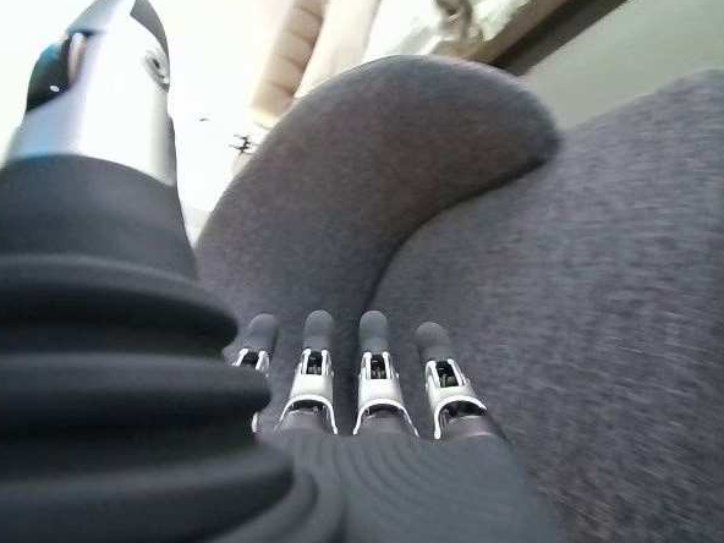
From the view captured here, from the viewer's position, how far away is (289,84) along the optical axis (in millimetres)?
2106

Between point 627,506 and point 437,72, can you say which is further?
point 437,72

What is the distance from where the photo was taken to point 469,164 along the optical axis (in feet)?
1.981

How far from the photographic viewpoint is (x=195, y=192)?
178.0 cm

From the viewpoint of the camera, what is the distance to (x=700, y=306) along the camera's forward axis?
31.7 cm

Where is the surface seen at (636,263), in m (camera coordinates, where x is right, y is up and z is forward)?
(0.253, 0.007, 0.360)

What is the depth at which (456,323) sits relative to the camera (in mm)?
524

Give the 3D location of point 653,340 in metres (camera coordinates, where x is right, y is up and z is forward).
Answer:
(0.243, -0.058, 0.325)

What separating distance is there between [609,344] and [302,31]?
8.031 ft

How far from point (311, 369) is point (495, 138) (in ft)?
1.724

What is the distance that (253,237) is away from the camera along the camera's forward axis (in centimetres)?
74.2

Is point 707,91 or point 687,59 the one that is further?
point 687,59

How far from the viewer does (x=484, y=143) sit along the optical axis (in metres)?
0.562

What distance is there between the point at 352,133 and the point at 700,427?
571mm

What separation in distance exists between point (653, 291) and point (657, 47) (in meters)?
0.908

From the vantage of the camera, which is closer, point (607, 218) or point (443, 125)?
point (607, 218)

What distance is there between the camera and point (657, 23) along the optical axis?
927 millimetres

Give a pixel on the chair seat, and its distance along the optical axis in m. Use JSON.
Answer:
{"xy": [605, 319], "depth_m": 0.360}
